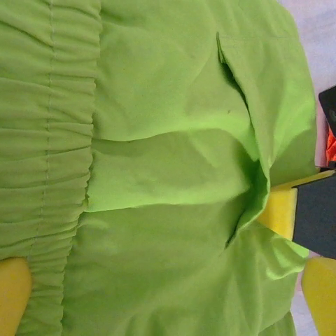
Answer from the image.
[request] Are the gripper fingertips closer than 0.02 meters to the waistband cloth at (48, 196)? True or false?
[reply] False.
